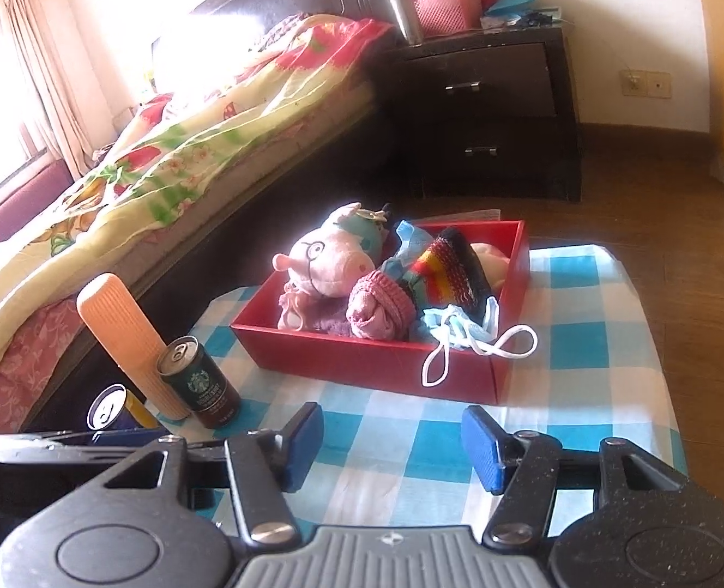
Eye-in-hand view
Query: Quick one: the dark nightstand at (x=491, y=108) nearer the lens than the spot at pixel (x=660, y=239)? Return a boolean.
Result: false
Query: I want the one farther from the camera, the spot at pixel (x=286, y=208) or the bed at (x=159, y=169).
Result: spot at pixel (x=286, y=208)
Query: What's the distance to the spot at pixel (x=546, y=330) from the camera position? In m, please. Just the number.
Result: 0.36
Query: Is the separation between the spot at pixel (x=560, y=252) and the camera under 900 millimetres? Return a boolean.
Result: true
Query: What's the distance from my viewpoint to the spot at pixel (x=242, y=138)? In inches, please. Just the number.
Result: 31
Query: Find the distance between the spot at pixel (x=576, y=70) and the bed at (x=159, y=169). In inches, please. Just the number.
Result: 48
